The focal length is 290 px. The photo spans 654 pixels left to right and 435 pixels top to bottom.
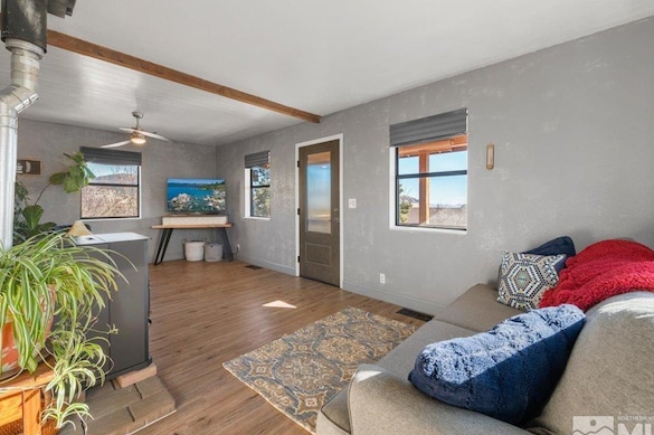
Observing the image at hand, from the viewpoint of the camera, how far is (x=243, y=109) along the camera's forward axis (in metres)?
3.88

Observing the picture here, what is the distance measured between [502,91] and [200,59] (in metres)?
2.66

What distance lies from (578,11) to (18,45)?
126 inches

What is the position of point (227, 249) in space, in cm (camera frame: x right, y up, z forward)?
(-201, -65, 595)

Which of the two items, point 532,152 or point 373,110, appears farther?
point 373,110

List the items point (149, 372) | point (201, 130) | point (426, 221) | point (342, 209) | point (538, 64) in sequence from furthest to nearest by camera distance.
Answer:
point (201, 130)
point (342, 209)
point (426, 221)
point (538, 64)
point (149, 372)

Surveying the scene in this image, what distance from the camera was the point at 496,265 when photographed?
2641 millimetres

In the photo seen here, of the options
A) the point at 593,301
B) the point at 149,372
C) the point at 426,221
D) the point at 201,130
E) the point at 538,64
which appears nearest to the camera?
the point at 593,301

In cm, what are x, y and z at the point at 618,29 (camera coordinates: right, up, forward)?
(206, 132, 199)

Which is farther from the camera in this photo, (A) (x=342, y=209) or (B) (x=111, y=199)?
(B) (x=111, y=199)

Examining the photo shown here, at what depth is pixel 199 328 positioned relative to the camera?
2.80 m

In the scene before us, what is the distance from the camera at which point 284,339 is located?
8.31 ft

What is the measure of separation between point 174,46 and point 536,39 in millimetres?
2811

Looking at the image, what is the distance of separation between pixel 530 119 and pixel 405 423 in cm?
259

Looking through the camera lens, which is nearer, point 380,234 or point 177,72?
point 177,72

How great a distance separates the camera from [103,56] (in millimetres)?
2325

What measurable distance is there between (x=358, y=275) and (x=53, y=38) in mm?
3555

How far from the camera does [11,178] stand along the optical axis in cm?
127

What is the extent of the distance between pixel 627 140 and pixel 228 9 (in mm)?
2847

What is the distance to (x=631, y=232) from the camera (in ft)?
6.58

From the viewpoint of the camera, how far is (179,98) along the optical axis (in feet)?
11.5

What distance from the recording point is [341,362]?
215 centimetres

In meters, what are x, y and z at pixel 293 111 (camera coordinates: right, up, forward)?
(-0.44, 1.42, 3.84)
